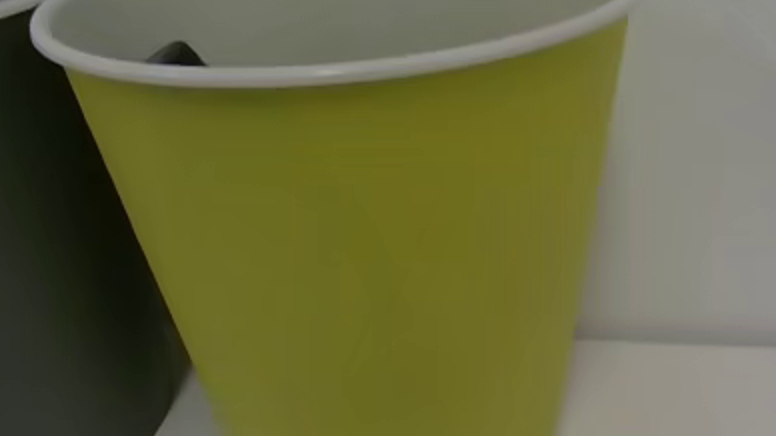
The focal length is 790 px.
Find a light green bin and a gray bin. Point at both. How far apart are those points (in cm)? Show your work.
Light green bin: pixel (387, 275), depth ≈ 24.1 cm
Gray bin: pixel (47, 275), depth ≈ 32.5 cm
Offset across the image ≈ 14.7 cm
Depth offset = 32.5 - 24.1 = 8.4 cm
Distance = √(offset across the image² + depth offset²) = √(14.7² + 8.4²) = 16.9 cm
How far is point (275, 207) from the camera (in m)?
0.22
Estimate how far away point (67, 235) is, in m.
0.33
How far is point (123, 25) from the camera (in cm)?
30.2
